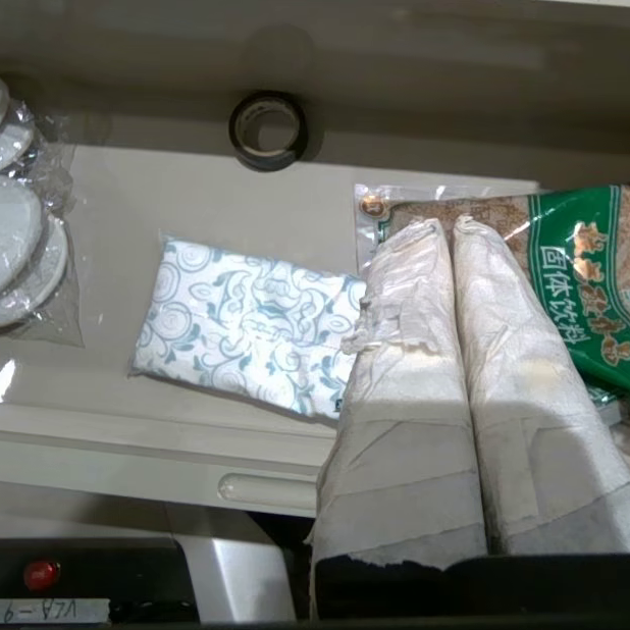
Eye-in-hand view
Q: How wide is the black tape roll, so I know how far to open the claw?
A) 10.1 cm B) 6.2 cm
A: B
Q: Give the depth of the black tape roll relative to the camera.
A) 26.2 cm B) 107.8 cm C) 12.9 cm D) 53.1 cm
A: D
